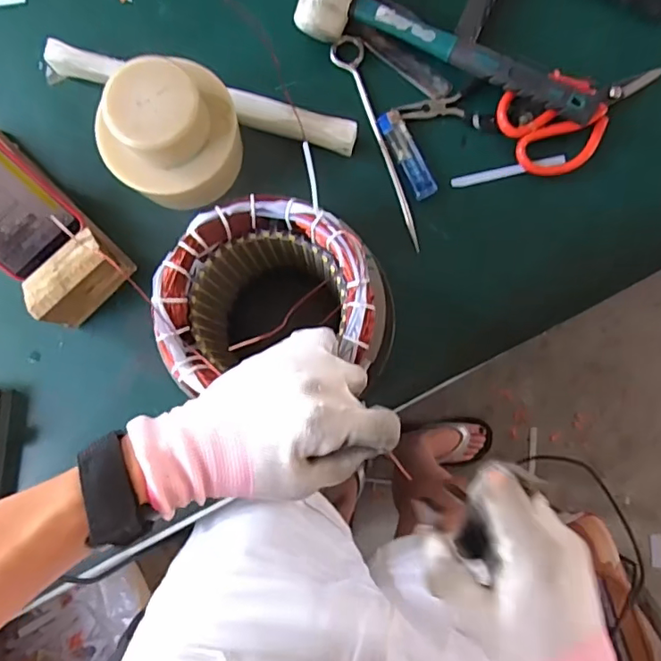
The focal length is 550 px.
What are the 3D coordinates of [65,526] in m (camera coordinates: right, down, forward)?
(-0.126, 0.094, 0.261)

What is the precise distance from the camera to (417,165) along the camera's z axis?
51.4 cm

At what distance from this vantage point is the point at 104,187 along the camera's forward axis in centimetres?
53.3

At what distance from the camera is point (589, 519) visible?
27.48 inches

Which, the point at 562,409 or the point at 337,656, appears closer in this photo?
the point at 337,656

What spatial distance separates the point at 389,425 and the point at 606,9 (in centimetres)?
46.9

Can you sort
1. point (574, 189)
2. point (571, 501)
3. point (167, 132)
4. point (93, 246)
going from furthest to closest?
point (571, 501)
point (574, 189)
point (93, 246)
point (167, 132)

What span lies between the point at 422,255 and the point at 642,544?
3.539 feet

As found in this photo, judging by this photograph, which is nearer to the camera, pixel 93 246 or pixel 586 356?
pixel 93 246

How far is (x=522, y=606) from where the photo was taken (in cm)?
27.6

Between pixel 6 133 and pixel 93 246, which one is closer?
pixel 93 246

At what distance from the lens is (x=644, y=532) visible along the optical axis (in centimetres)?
122.5

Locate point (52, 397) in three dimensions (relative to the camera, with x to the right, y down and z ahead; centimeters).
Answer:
(-26.6, 6.4, 52.3)

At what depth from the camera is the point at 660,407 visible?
1.192 metres

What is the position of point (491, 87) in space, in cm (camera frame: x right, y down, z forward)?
(15.1, -22.7, 51.2)

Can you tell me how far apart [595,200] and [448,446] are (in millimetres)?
718

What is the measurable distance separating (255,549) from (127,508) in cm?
22.4

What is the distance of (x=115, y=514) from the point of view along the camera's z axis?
0.263 m

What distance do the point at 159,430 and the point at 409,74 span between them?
417 millimetres

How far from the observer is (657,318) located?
118.6 centimetres

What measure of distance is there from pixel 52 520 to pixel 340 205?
0.370 m

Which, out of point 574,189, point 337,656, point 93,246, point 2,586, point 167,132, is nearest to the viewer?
point 2,586

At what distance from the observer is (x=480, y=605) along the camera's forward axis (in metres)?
0.283
